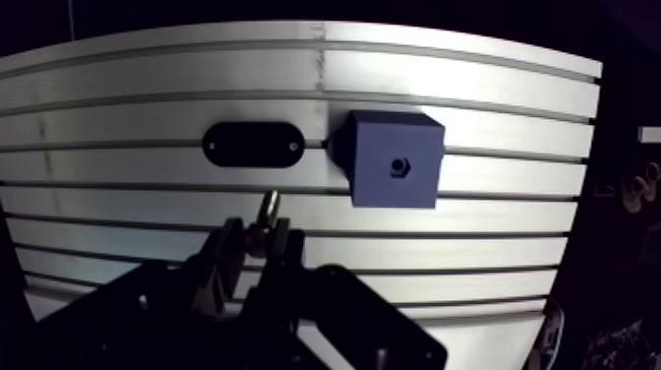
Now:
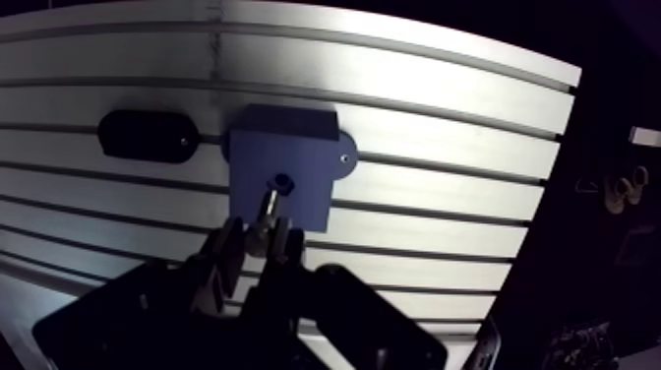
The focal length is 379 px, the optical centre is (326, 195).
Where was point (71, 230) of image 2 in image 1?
[160, 248]
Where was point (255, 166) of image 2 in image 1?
[378, 153]
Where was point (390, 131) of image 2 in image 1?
[466, 126]
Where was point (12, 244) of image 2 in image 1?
[85, 270]
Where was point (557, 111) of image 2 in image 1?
[588, 100]
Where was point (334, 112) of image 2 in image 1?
[424, 114]
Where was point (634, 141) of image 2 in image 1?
[643, 139]
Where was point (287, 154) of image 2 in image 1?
[405, 141]
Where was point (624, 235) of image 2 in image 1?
[644, 233]
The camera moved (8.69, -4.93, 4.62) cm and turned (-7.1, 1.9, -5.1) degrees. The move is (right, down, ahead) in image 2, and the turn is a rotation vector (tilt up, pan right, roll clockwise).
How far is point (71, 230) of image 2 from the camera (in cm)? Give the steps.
Match in image 1: (160, 248)
Lens distortion: too large to triangulate
Estimated depth ~ 37.4 cm
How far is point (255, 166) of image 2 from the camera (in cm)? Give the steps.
Match in image 1: (378, 153)
Lens distortion: small
Corrected for the turn = (378, 153) rotated by (7.1, -1.9, 5.1) degrees = (372, 109)
Disparity in x = 372 - 255 = 117 px
Pixels from centre = 372 - 326 = 46 px
Depth = (focal length * move right - pixels from centre * move ahead) / disparity = (379 * 8.69 - 46 * 4.62) / 117 = (3293.51 - 212.52) / 117 = 3080.99 / 117 = 26.3 cm
